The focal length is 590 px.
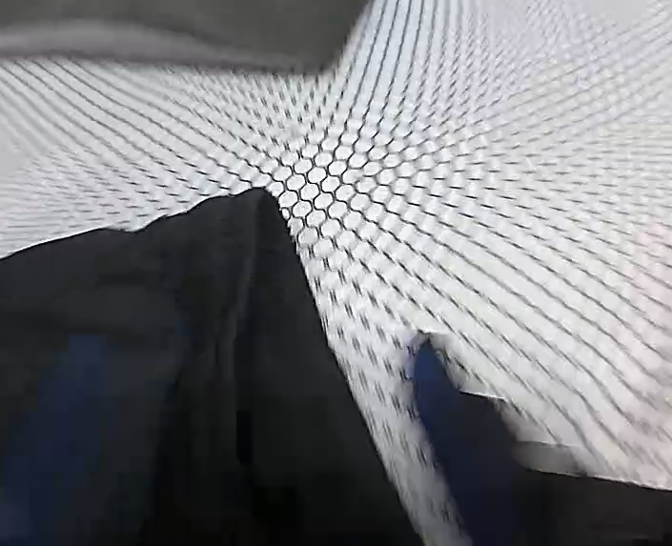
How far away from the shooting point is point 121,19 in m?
0.344

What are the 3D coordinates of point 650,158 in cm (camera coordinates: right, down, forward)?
(16.0, -5.1, 26.1)

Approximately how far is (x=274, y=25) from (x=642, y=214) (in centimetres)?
23.2

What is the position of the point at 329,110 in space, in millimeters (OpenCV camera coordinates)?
(-3, -87, 307)

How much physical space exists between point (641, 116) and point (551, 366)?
149 millimetres

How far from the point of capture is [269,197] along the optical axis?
0.264m

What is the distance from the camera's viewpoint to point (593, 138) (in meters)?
0.273

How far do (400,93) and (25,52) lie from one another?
0.290 meters

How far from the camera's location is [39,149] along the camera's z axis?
32.9 centimetres

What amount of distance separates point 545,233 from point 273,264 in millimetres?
121

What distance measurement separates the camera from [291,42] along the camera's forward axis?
323 mm

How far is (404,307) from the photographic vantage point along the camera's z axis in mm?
243

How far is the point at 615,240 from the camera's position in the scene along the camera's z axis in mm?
243

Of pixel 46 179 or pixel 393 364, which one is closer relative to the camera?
pixel 393 364

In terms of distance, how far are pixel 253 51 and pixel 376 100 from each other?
79 millimetres

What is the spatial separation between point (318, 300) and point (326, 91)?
12.9cm

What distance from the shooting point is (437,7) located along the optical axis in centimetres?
34.7

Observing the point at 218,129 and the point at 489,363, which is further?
the point at 218,129

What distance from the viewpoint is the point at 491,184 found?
269mm

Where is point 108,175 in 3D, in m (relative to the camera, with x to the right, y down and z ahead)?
(-0.125, -0.053, 0.305)

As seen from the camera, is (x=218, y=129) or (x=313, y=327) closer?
(x=313, y=327)
